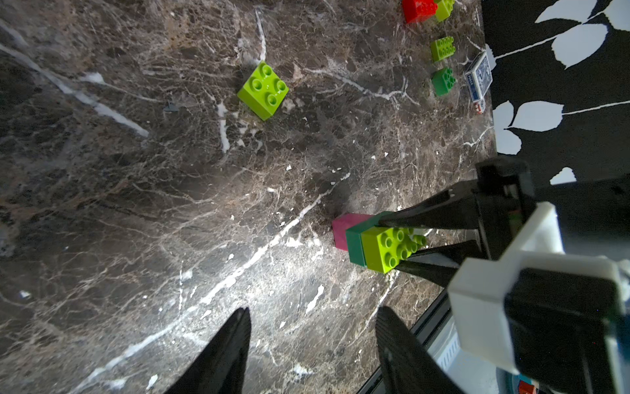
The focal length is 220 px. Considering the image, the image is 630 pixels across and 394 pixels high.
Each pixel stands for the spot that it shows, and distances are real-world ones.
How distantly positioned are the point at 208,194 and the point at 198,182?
12 mm

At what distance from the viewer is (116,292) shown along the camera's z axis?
0.147 metres

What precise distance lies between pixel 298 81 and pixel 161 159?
14.6 cm

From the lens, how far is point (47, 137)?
0.130 metres

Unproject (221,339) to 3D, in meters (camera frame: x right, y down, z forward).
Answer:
(-0.030, 0.047, 0.074)

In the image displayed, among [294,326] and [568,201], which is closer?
[568,201]

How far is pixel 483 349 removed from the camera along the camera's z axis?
9.0cm

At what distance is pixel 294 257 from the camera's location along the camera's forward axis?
0.741 ft

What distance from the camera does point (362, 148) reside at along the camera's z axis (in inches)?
11.28

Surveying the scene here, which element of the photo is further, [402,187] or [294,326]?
[402,187]

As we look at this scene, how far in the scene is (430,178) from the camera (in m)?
0.384

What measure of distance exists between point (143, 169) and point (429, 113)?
41.4 cm

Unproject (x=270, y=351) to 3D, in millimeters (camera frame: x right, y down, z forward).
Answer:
(-37, 142, 209)

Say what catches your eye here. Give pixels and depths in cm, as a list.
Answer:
- lime square brick (263, 89): 18.8 cm
- dark green brick (443, 81): 38.2 cm

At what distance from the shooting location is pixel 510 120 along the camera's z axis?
2.000 ft

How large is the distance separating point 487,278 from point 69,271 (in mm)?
226

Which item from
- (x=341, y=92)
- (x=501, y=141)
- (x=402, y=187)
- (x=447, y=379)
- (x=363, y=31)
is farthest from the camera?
(x=501, y=141)

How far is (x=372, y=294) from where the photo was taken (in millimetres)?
293
